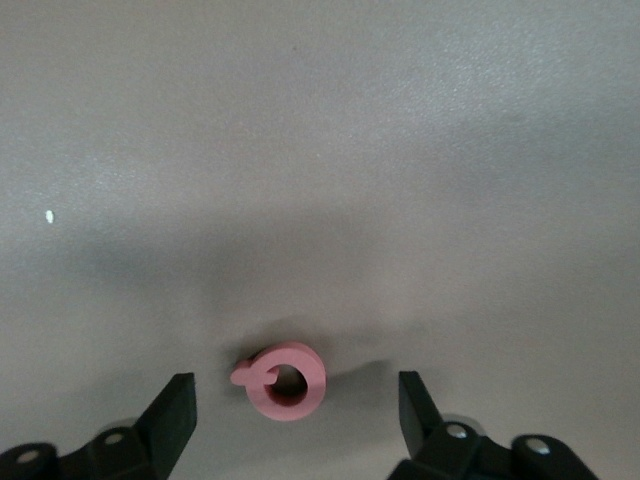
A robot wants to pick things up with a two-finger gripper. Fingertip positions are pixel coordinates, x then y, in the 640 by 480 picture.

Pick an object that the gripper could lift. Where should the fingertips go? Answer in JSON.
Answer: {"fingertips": [[210, 360], [350, 387]]}

